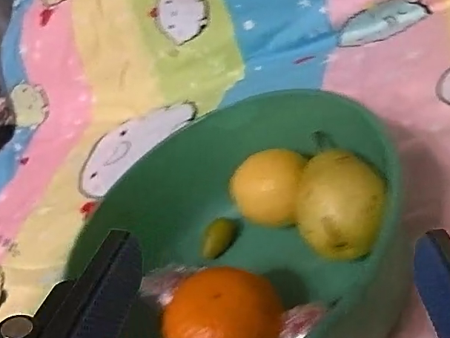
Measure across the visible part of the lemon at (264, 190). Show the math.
Real size ≈ 5.0 cm
Edge pixels: (257, 223), (273, 149)
Size in pixels = sqrt((273 - 257)^2 + (223 - 149)^2) = 76 px
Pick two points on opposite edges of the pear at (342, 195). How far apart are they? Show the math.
Real size ≈ 6.0 cm
Edge pixels: (329, 259), (352, 154)
Size in pixels = sqrt((352 - 329)^2 + (259 - 154)^2) = 107 px
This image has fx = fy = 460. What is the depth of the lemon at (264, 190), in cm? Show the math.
Depth = focal length * real size / size in pixels = 460 * 5.0 / 76 = 30.3 cm
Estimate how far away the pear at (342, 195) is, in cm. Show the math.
Depth = focal length * real size / size in pixels = 460 * 6.0 / 107 = 25.8 cm
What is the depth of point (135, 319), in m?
0.26
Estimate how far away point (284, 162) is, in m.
0.29
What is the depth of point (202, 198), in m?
0.33
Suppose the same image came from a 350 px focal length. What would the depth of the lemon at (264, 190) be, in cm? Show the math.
Depth = focal length * real size / size in pixels = 350 * 5.0 / 76 = 23.0 cm
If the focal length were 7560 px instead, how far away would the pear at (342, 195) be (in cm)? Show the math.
Depth = focal length * real size / size in pixels = 7560 * 6.0 / 107 = 423.9 cm
